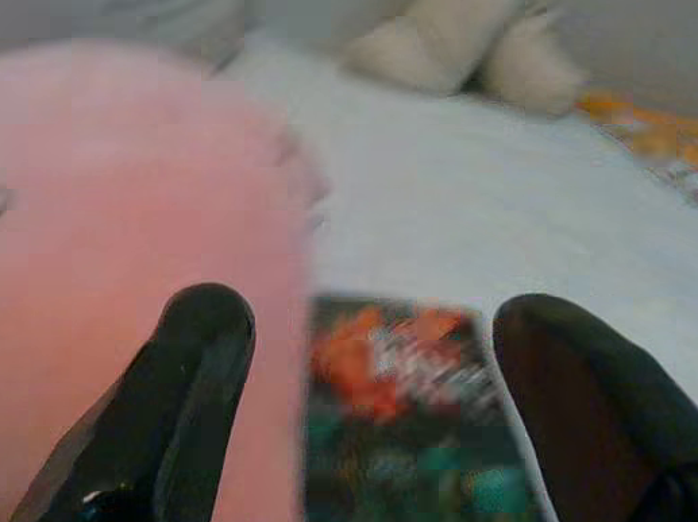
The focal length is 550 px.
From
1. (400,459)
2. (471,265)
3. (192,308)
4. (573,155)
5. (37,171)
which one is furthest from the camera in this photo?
(573,155)

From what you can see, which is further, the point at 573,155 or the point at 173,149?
the point at 573,155

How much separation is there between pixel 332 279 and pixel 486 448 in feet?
0.61

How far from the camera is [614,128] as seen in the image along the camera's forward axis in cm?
108.8

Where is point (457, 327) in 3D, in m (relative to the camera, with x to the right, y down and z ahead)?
(0.079, 0.049, 0.403)

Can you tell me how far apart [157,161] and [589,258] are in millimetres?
495

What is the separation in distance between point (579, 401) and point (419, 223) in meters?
0.50

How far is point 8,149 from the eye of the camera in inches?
8.21

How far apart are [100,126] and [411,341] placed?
235 millimetres

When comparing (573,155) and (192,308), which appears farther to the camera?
(573,155)

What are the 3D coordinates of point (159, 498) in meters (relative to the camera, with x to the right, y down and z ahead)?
(-0.021, 0.026, 0.059)

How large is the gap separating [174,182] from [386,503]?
181 mm

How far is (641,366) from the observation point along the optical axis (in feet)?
0.24

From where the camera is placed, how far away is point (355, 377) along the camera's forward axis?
1.101ft

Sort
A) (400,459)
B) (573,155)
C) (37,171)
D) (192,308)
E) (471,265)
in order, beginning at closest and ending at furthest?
(192,308), (37,171), (400,459), (471,265), (573,155)

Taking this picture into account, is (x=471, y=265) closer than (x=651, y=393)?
No

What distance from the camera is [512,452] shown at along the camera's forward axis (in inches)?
12.28

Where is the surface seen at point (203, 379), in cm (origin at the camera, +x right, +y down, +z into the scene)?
(-2.0, 1.6, 7.3)

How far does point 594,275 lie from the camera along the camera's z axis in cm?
55.9

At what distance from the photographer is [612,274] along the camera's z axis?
0.57 metres

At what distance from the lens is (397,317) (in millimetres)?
398

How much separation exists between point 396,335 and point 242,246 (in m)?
0.18

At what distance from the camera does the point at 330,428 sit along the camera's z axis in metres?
0.30
